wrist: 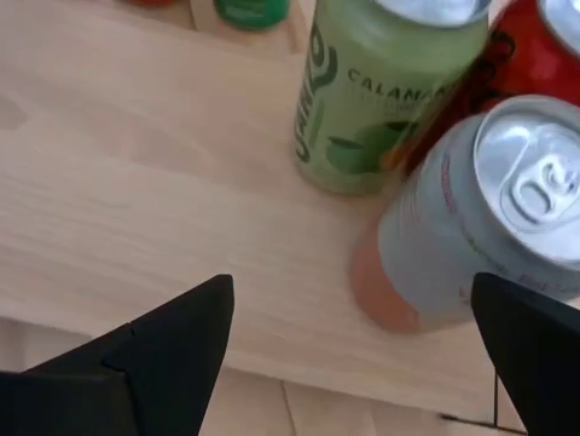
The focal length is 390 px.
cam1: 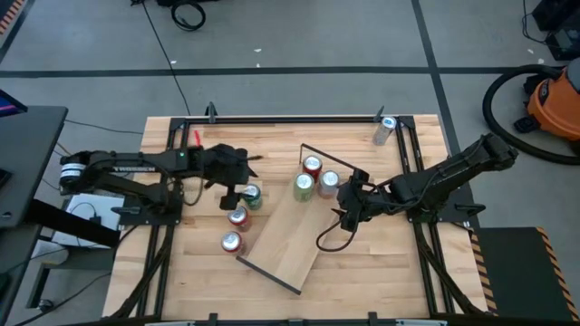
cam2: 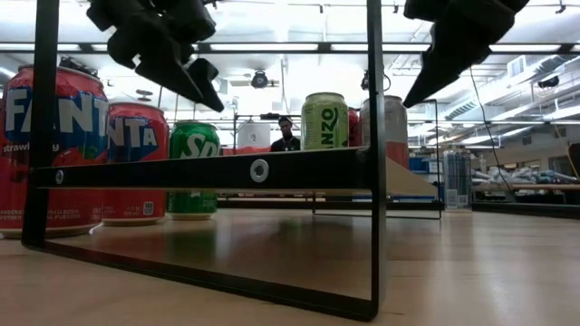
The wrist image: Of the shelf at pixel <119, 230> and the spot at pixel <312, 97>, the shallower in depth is the spot at pixel <312, 97>.
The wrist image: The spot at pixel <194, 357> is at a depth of 3.3 in.
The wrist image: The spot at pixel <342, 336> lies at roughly 8.2 in from the camera.
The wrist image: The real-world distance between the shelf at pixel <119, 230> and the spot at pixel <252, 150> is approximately 3.5 in.
